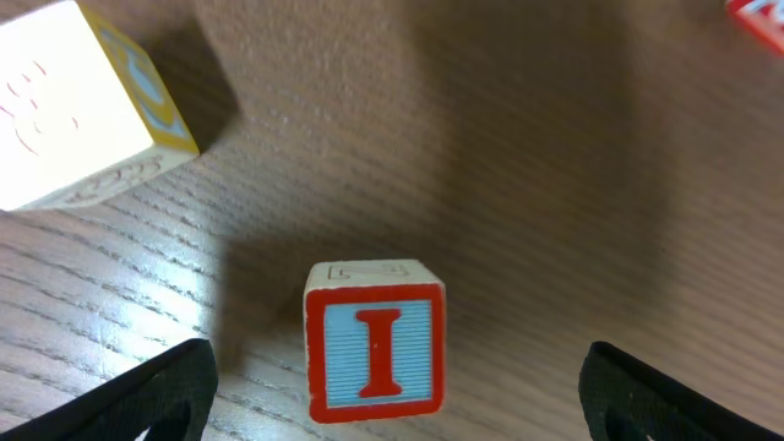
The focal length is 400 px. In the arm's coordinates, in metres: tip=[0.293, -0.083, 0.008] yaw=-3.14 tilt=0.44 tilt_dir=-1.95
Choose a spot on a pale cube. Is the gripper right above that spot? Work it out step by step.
Pale cube: at (74, 110)
Spot straight below the gripper: (391, 361)
Gap right in the image: about -0.061 m
Gap up in the image: about 0.053 m
Image right, in the arm's axes = (cos(yaw), sin(yaw)) = (cos(-3.14), sin(-3.14)) = (-1.000, -0.002)
Image up, in the arm's axes = (-sin(yaw), cos(yaw)) = (0.002, -1.000)
Move = gap right * image right + gap up * image up = -0.061 * (-1.000, -0.002) + 0.053 * (0.002, -1.000) = (0.061, -0.053) m
Goal = tip + move = (0.293, -0.083) + (0.061, -0.053) = (0.354, -0.136) m
Length of the move = sqrt(0.061^2 + (-0.053)^2) = 0.081 m
Lined up (within 0.02 m)? 0.081 >= 0.02, so no
